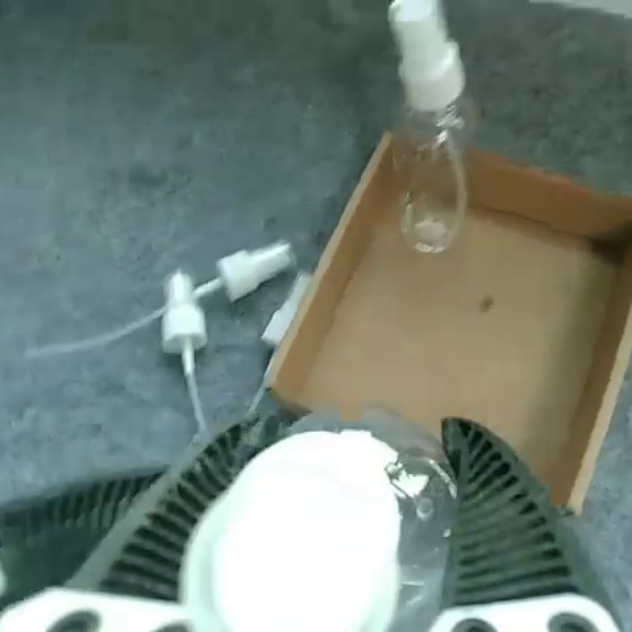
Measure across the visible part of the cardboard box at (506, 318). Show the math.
True span ≈ 15.2 cm
Endpoints: (324, 252), (626, 363)
Span in the image = √((626 − 324)² + (363 − 252)²) = 322 px
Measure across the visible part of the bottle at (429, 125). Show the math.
True span ≈ 3.2 cm
Endpoints: (402, 126), (474, 124)
Span in the image = √((474 − 402)² + (126 − 124)²) = 72 px
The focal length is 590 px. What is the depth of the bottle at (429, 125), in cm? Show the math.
Distance from the camera = focal length × true span / span in the image = 590 × 3.2 / 72 = 26.2 cm
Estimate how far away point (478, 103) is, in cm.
37.1
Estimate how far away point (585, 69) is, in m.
0.370
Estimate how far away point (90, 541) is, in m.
0.160
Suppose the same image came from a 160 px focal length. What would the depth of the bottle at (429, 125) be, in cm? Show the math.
Distance from the camera = focal length × true span / span in the image = 160 × 3.2 / 72 = 7.1 cm
